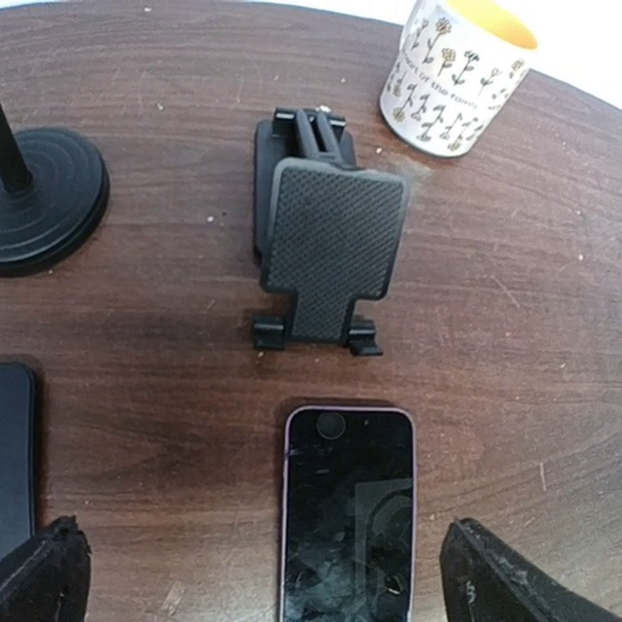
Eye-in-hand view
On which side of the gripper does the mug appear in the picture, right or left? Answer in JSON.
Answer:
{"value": "right"}
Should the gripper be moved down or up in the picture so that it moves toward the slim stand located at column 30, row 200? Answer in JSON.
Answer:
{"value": "up"}
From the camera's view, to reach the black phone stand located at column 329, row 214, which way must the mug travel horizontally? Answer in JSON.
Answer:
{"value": "left"}
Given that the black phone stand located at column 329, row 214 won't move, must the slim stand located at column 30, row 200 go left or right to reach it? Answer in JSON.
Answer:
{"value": "right"}
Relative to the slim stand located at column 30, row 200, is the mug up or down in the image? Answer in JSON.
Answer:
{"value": "up"}
